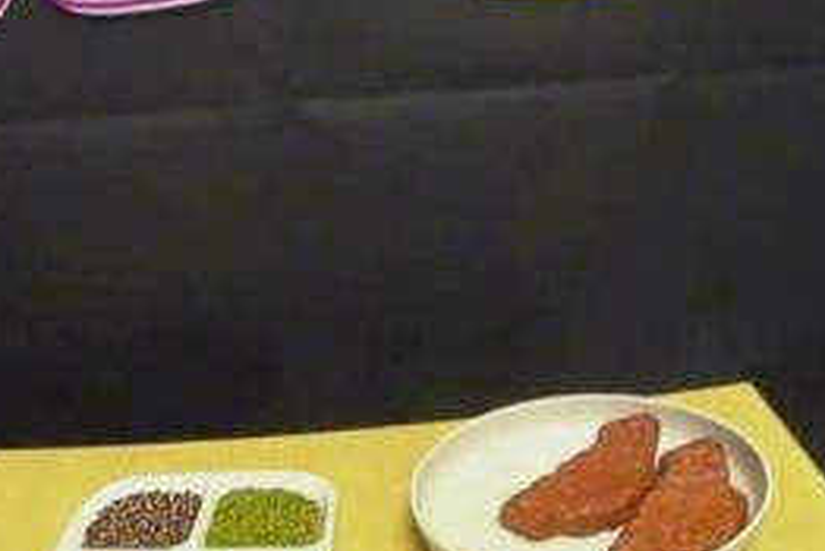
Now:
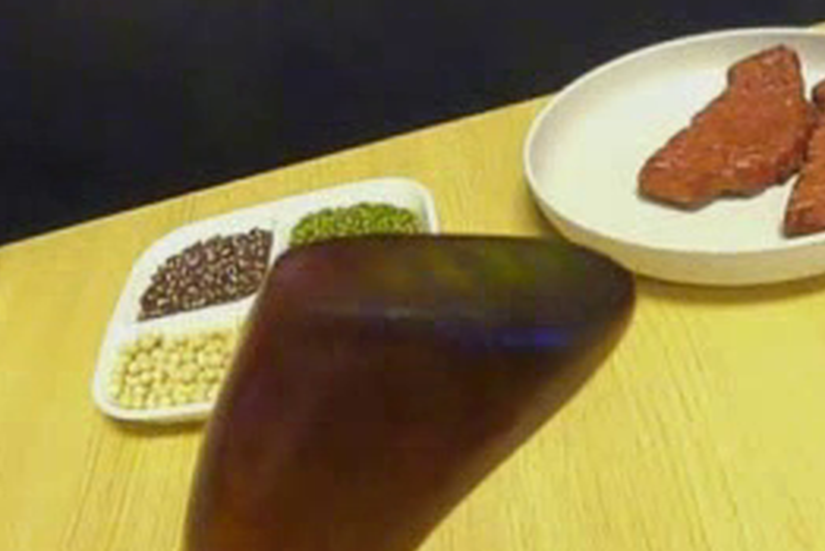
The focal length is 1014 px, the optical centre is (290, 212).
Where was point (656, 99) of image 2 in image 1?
[533, 445]
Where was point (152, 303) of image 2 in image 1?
[95, 535]
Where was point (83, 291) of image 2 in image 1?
[38, 509]
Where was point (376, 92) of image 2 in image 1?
[312, 390]
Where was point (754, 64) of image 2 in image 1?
[620, 426]
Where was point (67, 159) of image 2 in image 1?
[42, 381]
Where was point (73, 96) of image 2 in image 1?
[59, 337]
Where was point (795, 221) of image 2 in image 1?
out of view
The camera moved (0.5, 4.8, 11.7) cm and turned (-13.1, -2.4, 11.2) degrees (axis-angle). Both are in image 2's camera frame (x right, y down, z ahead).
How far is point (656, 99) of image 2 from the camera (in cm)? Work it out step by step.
Same point in image 1: (533, 445)
Lens distortion: too large to triangulate
Depth by eye ~ 47.5 cm
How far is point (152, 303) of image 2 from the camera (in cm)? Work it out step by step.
Same point in image 1: (95, 535)
Lens distortion: too large to triangulate
Depth by eye ~ 47.2 cm
